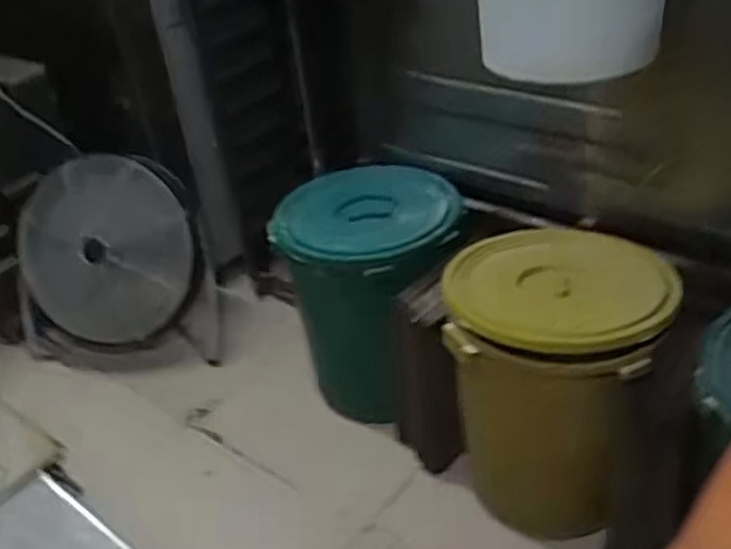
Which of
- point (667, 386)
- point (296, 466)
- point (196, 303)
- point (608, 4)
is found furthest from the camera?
point (196, 303)

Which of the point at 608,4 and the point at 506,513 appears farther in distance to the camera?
the point at 506,513

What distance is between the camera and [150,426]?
2015 mm

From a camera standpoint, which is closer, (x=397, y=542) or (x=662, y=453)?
(x=662, y=453)

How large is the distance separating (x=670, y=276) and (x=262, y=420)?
3.536 feet

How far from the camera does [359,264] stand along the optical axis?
1.692 m

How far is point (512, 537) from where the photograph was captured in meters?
1.683

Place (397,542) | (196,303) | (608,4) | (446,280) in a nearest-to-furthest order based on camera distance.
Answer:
(608,4), (446,280), (397,542), (196,303)

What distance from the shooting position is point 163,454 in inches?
76.15

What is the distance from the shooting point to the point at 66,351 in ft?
7.635

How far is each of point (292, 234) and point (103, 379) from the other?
87.9 centimetres

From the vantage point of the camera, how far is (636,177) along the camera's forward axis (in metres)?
1.619

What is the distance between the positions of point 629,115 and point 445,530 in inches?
38.32

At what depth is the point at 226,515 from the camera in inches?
68.56

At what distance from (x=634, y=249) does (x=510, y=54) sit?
2.218 feet

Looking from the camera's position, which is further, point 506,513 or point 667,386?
point 506,513

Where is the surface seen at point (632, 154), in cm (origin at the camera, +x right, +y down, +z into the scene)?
(54.8, -24.7, 158.7)

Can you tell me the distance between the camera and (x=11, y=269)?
232.7 cm

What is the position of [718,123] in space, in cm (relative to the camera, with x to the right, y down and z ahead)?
(78.2, -33.3, 170.8)

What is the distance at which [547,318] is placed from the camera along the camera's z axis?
143.1 cm

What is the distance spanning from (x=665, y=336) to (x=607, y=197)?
505mm

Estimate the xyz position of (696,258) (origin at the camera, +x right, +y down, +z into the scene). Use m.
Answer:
(0.686, -0.033, 1.597)

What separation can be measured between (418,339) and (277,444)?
608 mm
